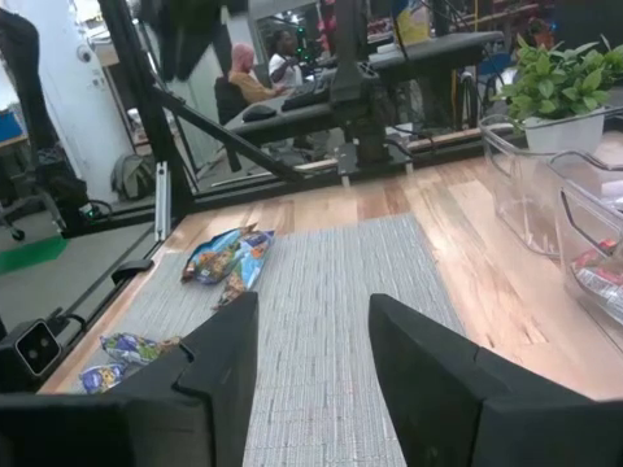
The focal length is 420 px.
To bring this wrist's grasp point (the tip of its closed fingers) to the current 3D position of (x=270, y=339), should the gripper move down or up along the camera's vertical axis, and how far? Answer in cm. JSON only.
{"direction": "down", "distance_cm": 7.7}

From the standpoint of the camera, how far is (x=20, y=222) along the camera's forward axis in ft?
12.633

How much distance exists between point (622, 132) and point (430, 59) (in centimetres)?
58.5

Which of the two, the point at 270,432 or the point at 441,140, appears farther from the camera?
the point at 441,140

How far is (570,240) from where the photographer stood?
346 mm

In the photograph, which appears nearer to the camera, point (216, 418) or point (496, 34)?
point (216, 418)

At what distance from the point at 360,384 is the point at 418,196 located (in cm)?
36.5

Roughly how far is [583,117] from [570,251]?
0.866ft

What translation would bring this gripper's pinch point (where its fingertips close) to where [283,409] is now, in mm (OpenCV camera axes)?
(-22, 108, 193)

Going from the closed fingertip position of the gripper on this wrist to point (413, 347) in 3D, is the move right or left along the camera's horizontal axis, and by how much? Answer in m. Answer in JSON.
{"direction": "right", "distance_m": 0.018}

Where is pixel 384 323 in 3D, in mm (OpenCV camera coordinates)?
(16, 20, 95)

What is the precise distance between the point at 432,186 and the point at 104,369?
19.54 inches

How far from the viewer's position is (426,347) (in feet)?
0.253

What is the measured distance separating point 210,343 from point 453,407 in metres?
0.041

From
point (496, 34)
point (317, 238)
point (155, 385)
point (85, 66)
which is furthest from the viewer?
point (85, 66)

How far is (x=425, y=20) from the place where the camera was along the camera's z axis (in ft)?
4.598

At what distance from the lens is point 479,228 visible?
49.5 centimetres

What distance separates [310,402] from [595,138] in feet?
1.621

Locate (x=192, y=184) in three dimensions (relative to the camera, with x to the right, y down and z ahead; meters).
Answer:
(-0.227, -0.092, 0.787)

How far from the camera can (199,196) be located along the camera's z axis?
2.664 feet

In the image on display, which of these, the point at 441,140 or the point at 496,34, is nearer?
the point at 441,140

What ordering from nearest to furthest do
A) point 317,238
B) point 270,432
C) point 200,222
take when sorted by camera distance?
point 270,432
point 317,238
point 200,222

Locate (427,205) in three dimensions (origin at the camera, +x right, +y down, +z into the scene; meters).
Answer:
(0.154, -0.037, 0.582)

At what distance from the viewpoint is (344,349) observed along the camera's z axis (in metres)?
0.350

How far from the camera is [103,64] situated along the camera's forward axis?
3.769 meters

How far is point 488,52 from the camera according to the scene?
1.121 meters

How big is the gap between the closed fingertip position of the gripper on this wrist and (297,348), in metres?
0.266
